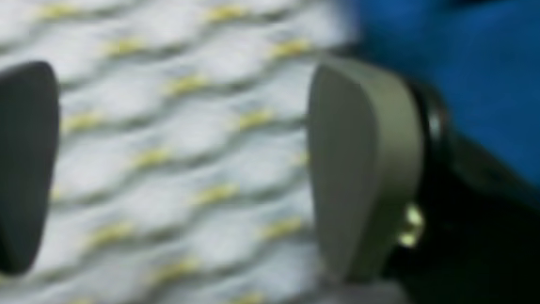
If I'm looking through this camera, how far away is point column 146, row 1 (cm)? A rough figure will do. 18 centimeters
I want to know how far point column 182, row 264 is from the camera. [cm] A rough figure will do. 18 centimeters
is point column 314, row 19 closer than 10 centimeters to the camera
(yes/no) No
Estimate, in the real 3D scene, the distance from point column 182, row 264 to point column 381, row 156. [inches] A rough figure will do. 5 inches
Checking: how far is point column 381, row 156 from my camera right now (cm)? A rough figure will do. 8 centimeters
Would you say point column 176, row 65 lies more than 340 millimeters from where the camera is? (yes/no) No
